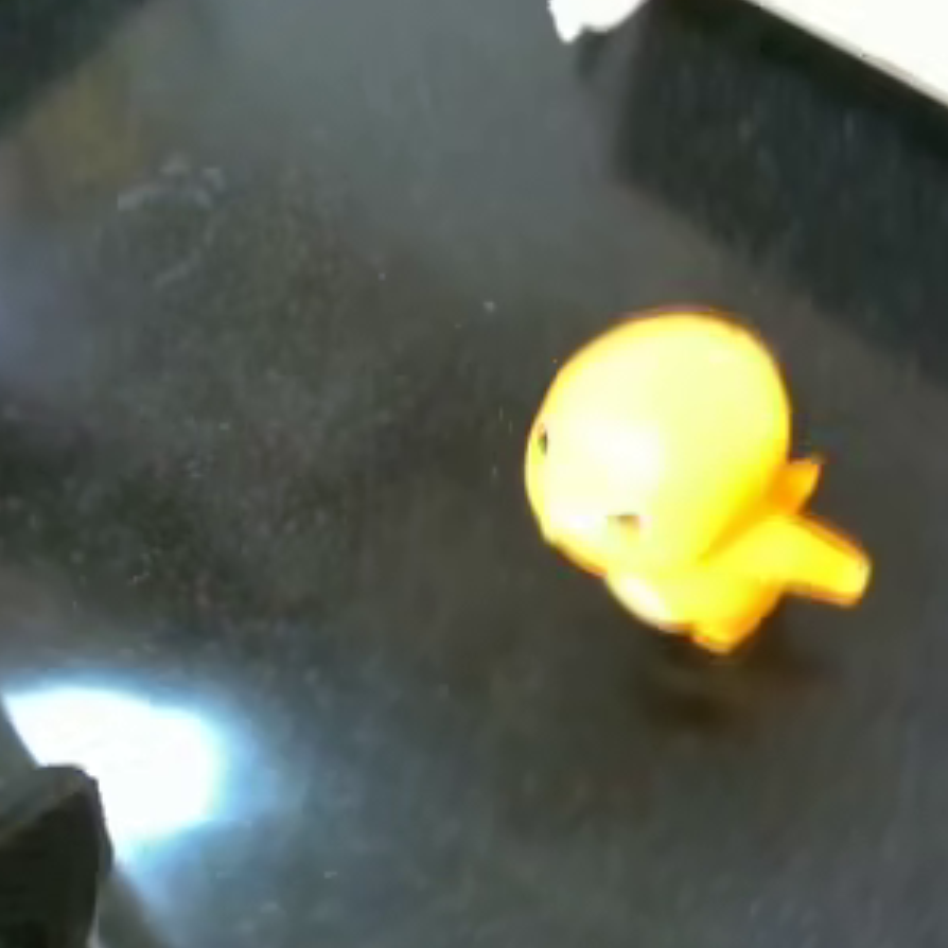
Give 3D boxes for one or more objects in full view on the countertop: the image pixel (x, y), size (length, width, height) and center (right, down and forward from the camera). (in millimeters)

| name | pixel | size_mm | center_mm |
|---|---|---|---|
| yellow rubber duck | [660, 462] | [85, 58, 132] | [66, 15, 301] |

